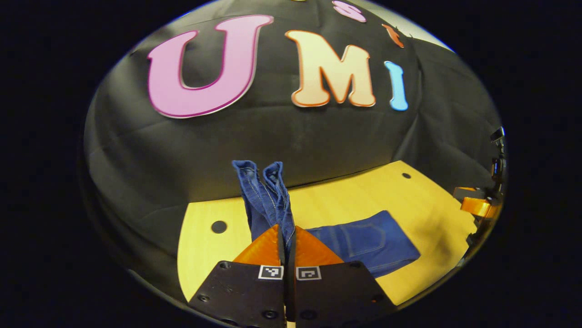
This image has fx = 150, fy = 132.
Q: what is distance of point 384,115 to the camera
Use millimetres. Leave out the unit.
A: 509
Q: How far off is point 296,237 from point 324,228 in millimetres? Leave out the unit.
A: 288
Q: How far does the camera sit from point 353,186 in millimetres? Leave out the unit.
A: 539
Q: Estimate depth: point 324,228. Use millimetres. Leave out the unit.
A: 358
